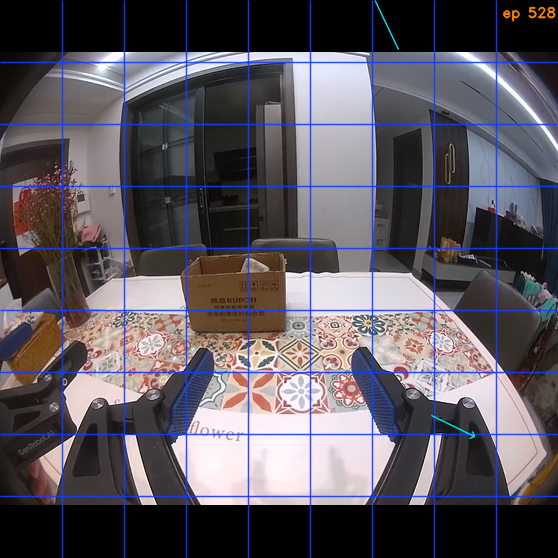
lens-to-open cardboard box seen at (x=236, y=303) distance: 46 centimeters
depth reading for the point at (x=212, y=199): 341 centimeters
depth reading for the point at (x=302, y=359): 42 centimeters
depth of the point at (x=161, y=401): 7 centimeters
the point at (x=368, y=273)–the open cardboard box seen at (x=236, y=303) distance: 57 centimeters
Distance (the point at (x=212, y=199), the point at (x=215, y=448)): 385 centimeters
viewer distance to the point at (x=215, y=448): 25 centimeters
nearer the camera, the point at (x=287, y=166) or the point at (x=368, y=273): the point at (x=368, y=273)
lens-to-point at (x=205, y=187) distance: 150 centimeters
